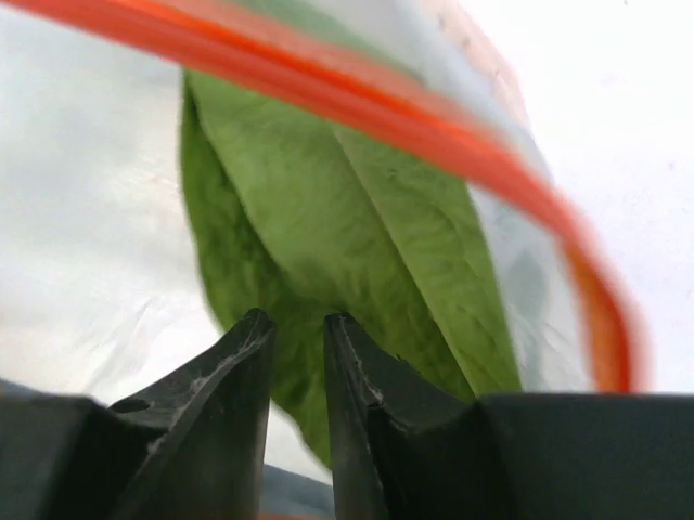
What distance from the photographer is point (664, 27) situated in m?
0.292

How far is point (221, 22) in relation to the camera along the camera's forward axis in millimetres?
263

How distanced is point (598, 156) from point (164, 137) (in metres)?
0.277

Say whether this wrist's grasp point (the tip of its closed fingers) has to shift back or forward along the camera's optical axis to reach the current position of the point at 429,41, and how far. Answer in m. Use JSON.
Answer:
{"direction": "forward", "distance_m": 0.129}

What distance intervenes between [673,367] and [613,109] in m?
0.206

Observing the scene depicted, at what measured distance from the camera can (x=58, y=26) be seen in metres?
0.257

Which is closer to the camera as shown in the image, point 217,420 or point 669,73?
point 217,420

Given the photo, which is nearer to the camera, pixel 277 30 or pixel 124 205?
pixel 277 30

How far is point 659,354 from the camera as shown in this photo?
0.370m

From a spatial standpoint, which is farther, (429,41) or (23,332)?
(23,332)

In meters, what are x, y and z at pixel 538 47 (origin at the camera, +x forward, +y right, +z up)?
(0.288, 0.114, 0.128)

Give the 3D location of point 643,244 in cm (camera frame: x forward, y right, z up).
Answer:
(33.8, 20.2, 1.1)

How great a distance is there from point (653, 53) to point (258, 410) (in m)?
0.316

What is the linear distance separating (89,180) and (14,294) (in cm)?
10.3

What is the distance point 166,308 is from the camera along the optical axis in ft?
1.055

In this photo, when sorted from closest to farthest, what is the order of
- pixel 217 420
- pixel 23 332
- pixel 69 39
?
pixel 217 420
pixel 69 39
pixel 23 332

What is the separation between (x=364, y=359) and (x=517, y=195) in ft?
0.802

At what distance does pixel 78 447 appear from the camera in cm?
3.4

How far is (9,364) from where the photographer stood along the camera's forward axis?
325 millimetres

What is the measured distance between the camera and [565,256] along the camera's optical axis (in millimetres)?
332

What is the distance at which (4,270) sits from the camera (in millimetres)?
301

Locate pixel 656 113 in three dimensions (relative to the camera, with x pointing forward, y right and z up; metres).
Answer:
(0.309, 0.193, 0.092)

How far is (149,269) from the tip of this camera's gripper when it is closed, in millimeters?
203

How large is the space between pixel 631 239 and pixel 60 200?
15.19 inches

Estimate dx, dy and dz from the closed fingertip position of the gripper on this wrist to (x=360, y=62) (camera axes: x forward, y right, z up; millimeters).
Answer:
(126, 23, 134)

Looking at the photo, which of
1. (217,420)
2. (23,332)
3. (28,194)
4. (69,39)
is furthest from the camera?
(23,332)

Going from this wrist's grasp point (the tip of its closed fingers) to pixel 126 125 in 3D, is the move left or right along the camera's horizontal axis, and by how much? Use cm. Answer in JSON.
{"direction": "left", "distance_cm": 12.2}
